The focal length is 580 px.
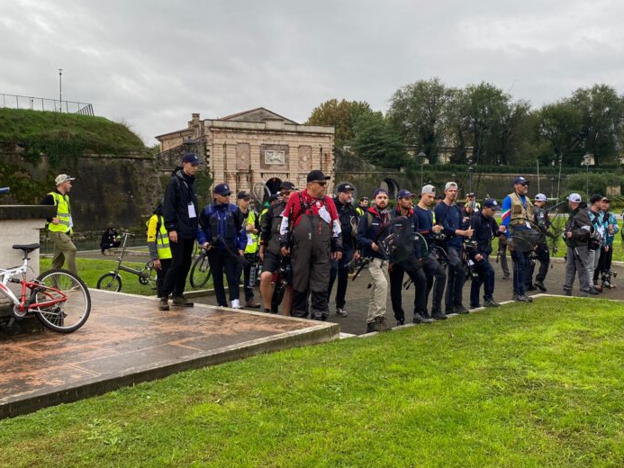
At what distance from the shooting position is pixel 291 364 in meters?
5.55

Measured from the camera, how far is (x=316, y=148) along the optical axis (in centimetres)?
5658

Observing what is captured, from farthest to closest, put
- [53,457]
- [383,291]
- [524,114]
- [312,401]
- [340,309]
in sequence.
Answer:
[524,114], [340,309], [383,291], [312,401], [53,457]

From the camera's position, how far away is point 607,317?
25.3 ft

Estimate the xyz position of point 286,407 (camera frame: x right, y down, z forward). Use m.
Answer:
(-0.18, 1.27, 4.39)

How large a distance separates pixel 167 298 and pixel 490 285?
4853 millimetres

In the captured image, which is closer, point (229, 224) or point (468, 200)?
point (229, 224)

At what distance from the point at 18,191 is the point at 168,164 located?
1473 cm

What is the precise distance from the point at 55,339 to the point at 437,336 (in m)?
4.19

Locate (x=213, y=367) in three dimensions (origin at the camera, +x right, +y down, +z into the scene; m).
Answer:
(-0.89, 1.22, 5.49)

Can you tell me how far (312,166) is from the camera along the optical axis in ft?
186

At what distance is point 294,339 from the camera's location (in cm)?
644

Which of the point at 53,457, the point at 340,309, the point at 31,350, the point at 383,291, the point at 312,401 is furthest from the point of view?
the point at 340,309

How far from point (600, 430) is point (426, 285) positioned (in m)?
4.01

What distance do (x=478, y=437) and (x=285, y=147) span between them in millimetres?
52438

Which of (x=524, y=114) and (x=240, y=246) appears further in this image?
(x=524, y=114)

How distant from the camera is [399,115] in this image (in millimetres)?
73305

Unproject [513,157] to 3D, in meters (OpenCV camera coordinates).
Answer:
(26.38, -9.94, 74.28)

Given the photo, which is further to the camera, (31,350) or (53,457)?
(31,350)

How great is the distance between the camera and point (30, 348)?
19.9 ft

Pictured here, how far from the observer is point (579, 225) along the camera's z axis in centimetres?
1024

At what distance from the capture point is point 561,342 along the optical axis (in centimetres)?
635

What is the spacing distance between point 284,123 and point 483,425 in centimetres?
5276
